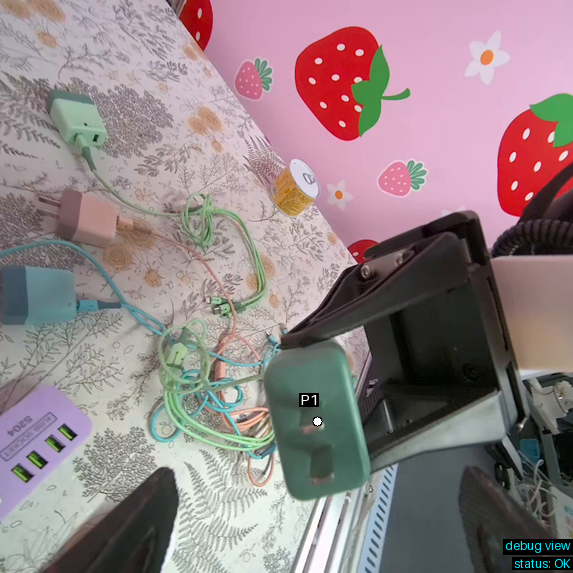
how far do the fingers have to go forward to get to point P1 0.010 metres
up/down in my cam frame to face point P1 up
